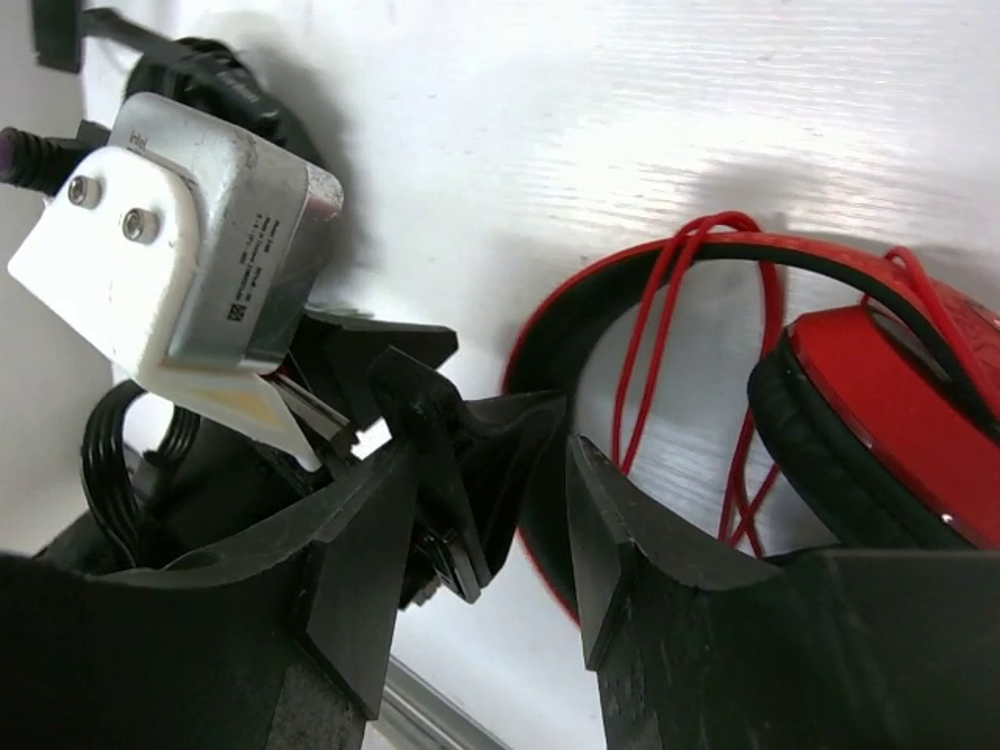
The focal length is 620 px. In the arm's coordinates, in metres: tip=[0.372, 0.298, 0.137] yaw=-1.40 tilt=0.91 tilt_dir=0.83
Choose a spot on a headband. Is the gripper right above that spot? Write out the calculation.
Headband: at (547, 335)
Going straight down, the gripper lands at: (687, 372)
Gap right in the picture ≈ -0.048 m
Gap up in the picture ≈ 0.013 m
Picture right, in the arm's axes = (cos(yaw), sin(yaw)) = (cos(-1.40), sin(-1.40)) = (0.170, -0.985)
Picture up, in the arm's axes = (-sin(yaw), cos(yaw)) = (0.985, 0.170)
Move = gap right × picture right + gap up × picture up = -0.048 × (0.170, -0.985) + 0.013 × (0.985, 0.170) = (0.005, 0.049) m
New position = tip + move = (0.372, 0.298) + (0.005, 0.049) = (0.377, 0.347) m
Length of the move = √(0.005² + 0.049²) = 0.049 m
Lined up (within 0.02 m)? 0.049 ≥ 0.02, so no
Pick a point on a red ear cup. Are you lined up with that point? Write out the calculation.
Red ear cup: at (891, 407)
Going straight down, the gripper lands at: (687, 372)
Gap right in the picture ≈ 0.076 m
Gap up in the picture ≈ 0.012 m, ignoring height (the point only appears below the landing spot because of the viewpoint)
Picture right, in the arm's axes = (cos(yaw), sin(yaw)) = (cos(-1.40), sin(-1.40)) = (0.170, -0.985)
Picture up, in the arm's axes = (-sin(yaw), cos(yaw)) = (0.985, 0.170)
Move = gap right × picture right + gap up × picture up = 0.076 × (0.170, -0.985) + 0.012 × (0.985, 0.170) = (0.025, -0.073) m
New position = tip + move = (0.372, 0.298) + (0.025, -0.073) = (0.397, 0.225) m
Length of the move = √(0.025² + (-0.073)²) = 0.077 m
Lined up (within 0.02 m)? 0.077 ≥ 0.02, so no
